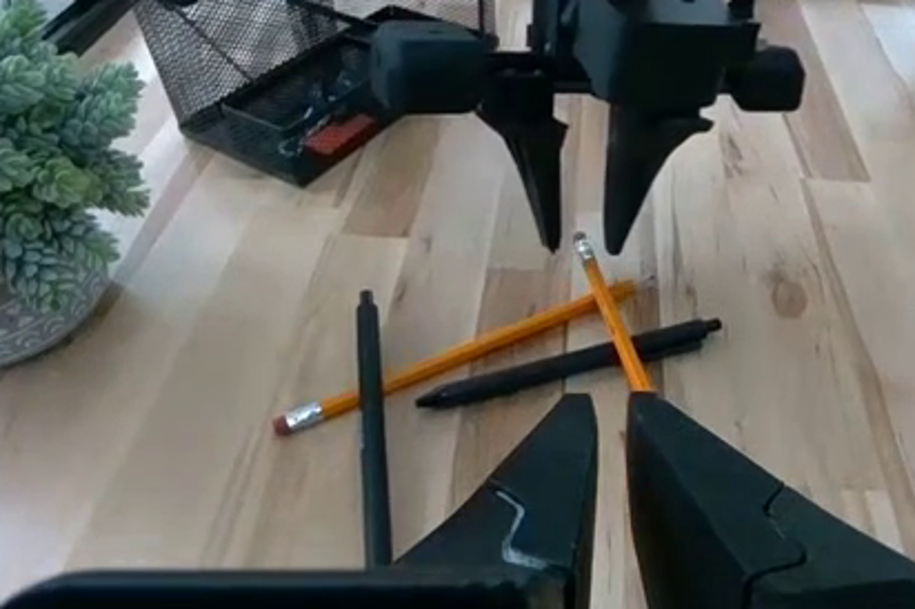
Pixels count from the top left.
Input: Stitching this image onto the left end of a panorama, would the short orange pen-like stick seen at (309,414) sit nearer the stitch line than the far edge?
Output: no
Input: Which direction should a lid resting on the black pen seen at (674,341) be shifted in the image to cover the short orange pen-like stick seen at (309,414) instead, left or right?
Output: left
